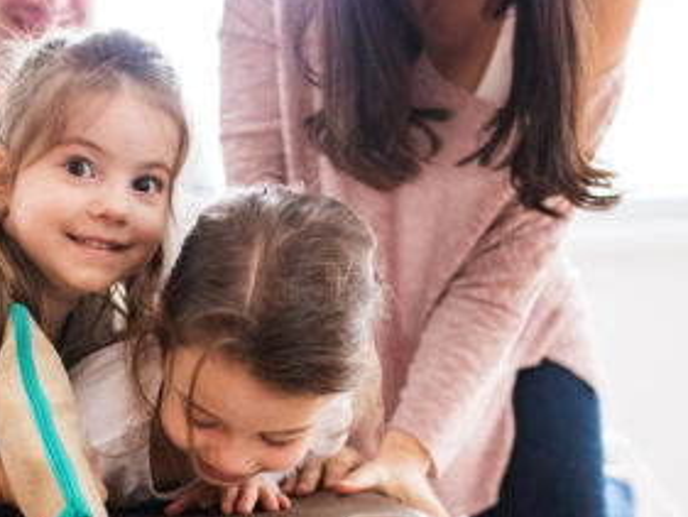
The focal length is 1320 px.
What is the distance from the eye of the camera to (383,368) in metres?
1.49

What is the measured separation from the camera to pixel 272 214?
1022 mm

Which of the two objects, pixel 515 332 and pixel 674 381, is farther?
pixel 674 381

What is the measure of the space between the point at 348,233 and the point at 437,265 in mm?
436

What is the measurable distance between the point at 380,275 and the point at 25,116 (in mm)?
509

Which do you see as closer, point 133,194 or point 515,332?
point 133,194

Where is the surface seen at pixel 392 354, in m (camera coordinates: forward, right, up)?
(1.48, 0.05, -0.11)

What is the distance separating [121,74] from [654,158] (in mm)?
2187

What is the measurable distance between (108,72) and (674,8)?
2214 mm

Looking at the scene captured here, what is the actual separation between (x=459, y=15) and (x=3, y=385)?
0.75 meters

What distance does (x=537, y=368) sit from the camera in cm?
154

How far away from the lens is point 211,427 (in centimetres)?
100

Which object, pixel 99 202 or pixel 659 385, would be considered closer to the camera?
pixel 99 202

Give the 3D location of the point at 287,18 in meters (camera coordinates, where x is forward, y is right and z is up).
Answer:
(1.43, -0.06, 0.26)

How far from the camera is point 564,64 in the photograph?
1.34m

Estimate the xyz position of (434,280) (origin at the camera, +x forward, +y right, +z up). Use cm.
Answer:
(145, 10, -2)

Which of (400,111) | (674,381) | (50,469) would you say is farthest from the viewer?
(674,381)

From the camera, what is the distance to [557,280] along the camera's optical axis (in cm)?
156

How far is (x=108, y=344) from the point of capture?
1.08 metres

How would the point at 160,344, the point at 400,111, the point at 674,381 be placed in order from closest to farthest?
the point at 160,344
the point at 400,111
the point at 674,381

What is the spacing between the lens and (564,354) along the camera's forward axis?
60.4 inches

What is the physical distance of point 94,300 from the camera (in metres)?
1.10

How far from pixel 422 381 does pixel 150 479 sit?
394 mm
